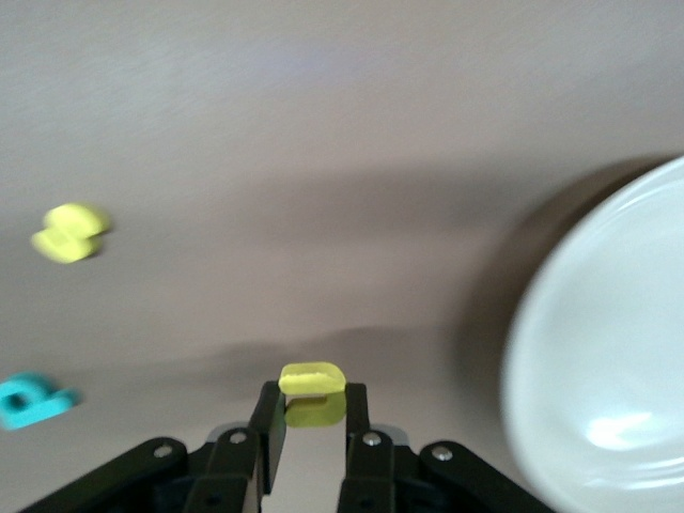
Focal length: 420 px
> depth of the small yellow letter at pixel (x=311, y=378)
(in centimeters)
14.8 cm
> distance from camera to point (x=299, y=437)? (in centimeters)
21.7 cm
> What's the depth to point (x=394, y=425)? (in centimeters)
21.6 cm
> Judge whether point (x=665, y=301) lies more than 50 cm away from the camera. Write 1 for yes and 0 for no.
0
